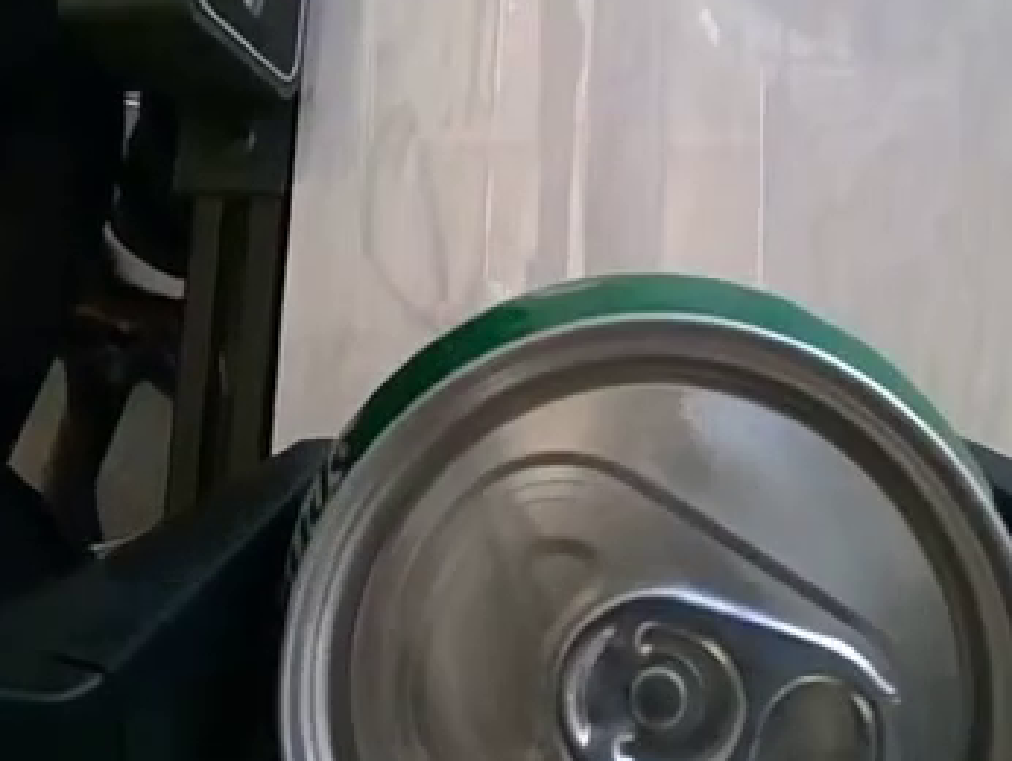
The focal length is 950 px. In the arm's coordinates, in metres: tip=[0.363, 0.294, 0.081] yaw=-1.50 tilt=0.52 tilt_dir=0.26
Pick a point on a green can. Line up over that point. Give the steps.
Green can: at (671, 575)
Spot straight below the gripper: (635, 477)
Error right in the image: about 0.003 m
Error up in the image: about -0.007 m
Image right, in the arm's axes = (cos(yaw), sin(yaw)) = (cos(-1.50), sin(-1.50)) = (0.071, -0.997)
Image up, in the arm's axes = (-sin(yaw), cos(yaw)) = (0.997, 0.071)
Move = error right * image right + error up * image up = 0.003 * (0.071, -0.997) + (-0.007) * (0.997, 0.071) = (-0.007, -0.003) m
New position = tip + move = (0.363, 0.294) + (-0.007, -0.003) = (0.356, 0.291) m
Length of the move = sqrt((-0.007)^2 + (-0.003)^2) = 0.008 m
Lined up before the move (within 0.02 m)? 0.008 < 0.02, so yes
